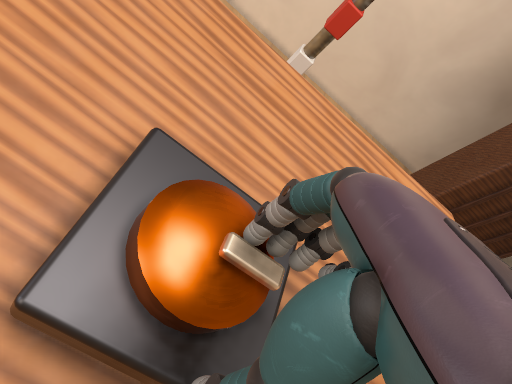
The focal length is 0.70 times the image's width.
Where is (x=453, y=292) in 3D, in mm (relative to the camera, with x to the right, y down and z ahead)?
(42, 21, 78)

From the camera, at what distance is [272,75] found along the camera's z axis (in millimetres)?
415

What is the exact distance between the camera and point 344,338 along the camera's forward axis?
0.091 metres

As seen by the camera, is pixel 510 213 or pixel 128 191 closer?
pixel 128 191

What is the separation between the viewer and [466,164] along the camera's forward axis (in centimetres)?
149.7

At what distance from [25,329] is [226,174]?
178 mm

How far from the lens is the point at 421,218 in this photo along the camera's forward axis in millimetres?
102

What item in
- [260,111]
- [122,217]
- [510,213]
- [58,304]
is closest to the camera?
[58,304]

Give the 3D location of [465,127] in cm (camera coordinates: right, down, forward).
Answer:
(113.2, -34.9, 196.5)

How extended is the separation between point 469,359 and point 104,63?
11.82 inches

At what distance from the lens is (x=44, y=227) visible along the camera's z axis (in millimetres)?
212

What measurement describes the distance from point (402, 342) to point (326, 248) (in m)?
0.129

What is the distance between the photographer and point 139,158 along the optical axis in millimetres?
233

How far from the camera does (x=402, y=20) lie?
5.528 ft

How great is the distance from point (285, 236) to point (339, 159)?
9.21 inches

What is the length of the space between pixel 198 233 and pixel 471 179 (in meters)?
1.509

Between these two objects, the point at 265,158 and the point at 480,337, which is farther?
the point at 265,158

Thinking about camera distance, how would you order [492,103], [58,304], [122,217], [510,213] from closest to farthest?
[58,304] < [122,217] < [510,213] < [492,103]

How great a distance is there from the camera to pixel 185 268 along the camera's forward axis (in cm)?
18.9

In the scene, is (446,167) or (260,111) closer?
(260,111)

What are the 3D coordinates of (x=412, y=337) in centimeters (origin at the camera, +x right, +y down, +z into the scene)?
(3.3, 3.1, 7.6)

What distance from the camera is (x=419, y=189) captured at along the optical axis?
511 mm

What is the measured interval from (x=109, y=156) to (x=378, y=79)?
1912 millimetres
